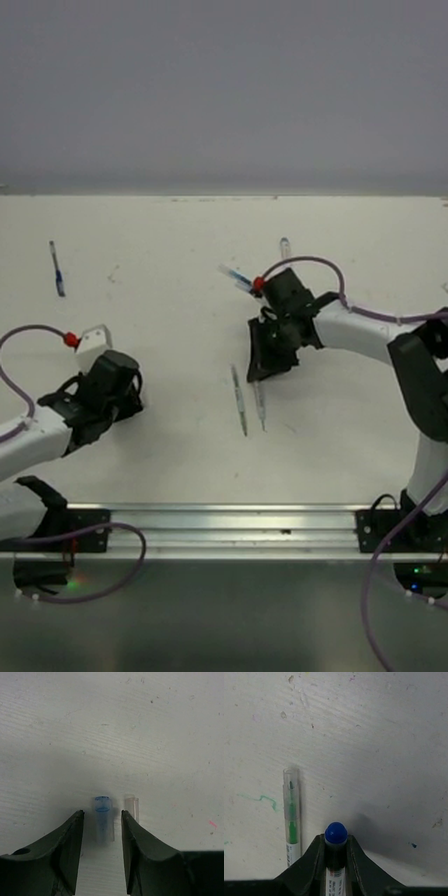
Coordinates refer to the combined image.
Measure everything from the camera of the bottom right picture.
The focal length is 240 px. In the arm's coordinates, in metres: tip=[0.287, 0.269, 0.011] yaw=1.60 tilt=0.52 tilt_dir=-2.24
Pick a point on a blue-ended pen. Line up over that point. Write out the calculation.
Blue-ended pen: at (335, 831)
Where the gripper would land: (336, 826)
Offset right in the image ≈ 0.009 m
Offset up in the image ≈ 0.017 m (measured in the arm's xy plane; from this camera angle, the point appears below the landing spot)
Image right, in the arm's axes = (cos(yaw), sin(yaw)) = (cos(1.60), sin(1.60)) = (-0.029, 1.000)
Image up, in the arm's axes = (-sin(yaw), cos(yaw)) = (-1.000, -0.029)
Move = offset right × image right + offset up × image up = 0.009 × (-0.029, 1.000) + 0.017 × (-1.000, -0.029) = (-0.017, 0.009) m
New position = tip + move = (0.287, 0.269) + (-0.017, 0.009) = (0.270, 0.278) m
Distance to move = √((-0.017)² + 0.009²) = 0.019 m
Lined up already (within 0.02 m)? 0.019 < 0.02, so yes
